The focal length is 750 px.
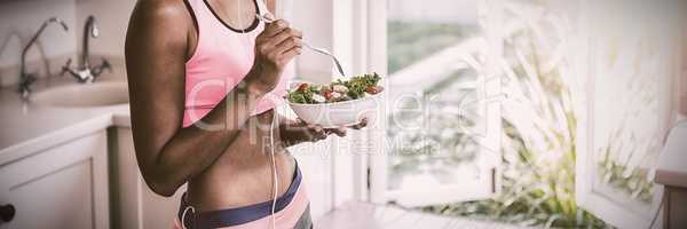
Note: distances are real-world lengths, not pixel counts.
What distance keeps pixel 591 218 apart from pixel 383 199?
3.40 feet

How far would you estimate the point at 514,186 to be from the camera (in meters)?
3.77

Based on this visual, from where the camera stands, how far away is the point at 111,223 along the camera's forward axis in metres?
2.14

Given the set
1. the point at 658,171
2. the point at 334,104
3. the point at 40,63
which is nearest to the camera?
the point at 334,104

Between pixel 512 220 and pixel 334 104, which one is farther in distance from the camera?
pixel 512 220

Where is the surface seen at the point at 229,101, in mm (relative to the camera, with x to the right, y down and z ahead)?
(-177, -21, 1164)

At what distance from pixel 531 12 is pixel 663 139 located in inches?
37.5

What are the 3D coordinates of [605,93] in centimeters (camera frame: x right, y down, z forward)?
(104, -8, 297)

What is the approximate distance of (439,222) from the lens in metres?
3.10

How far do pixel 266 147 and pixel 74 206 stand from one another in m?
0.85

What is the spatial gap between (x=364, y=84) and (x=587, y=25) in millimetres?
1711

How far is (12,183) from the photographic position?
1.75 meters

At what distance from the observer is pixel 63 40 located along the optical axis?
7.53 ft

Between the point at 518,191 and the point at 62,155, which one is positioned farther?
the point at 518,191

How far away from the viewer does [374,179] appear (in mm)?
3219

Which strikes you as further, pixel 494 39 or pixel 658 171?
pixel 494 39

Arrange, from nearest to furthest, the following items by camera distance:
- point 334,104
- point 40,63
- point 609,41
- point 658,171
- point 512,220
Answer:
1. point 334,104
2. point 658,171
3. point 40,63
4. point 609,41
5. point 512,220

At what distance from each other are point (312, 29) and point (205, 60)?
5.66 ft

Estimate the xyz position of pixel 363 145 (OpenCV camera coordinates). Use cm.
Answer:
(8, 13, 316)

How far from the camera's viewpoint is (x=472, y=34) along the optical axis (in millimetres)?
3129

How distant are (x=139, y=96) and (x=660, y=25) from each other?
7.57 ft

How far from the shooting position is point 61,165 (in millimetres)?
1897

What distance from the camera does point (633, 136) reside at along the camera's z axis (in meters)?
3.00
